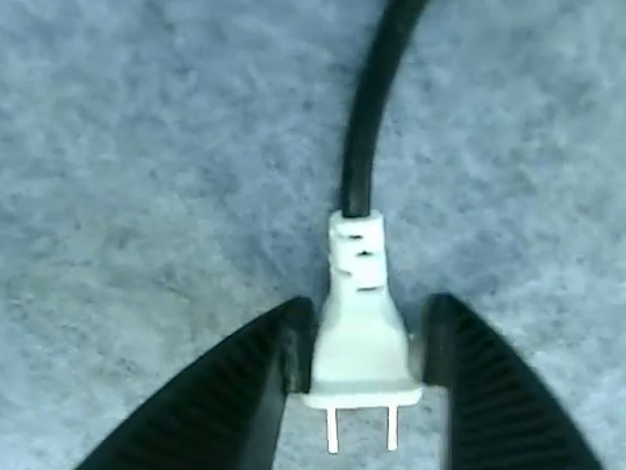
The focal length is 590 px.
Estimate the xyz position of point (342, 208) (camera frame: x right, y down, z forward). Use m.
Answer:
(0.005, -0.004, 0.094)

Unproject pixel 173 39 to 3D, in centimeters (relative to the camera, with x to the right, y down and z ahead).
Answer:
(-2.0, -2.8, 8.5)

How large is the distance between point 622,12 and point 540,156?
0.021 metres

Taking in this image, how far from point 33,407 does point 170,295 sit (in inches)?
2.14

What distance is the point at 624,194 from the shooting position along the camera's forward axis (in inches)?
3.29

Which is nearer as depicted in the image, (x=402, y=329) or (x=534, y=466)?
(x=534, y=466)

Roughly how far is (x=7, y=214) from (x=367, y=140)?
68 millimetres

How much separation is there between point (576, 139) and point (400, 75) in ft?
0.087

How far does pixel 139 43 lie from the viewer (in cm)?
8.6

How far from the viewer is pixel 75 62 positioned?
90 millimetres

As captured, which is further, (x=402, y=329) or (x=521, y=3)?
(x=402, y=329)

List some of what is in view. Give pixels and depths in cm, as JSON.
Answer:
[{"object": "plug", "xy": [362, 356], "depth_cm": 10.5}]

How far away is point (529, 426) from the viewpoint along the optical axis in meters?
0.087

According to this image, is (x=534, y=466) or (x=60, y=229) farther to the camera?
(x=60, y=229)

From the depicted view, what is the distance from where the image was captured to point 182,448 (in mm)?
89

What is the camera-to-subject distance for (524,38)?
0.075 metres

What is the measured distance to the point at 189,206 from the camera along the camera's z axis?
10.0 cm

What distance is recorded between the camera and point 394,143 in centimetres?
8.6
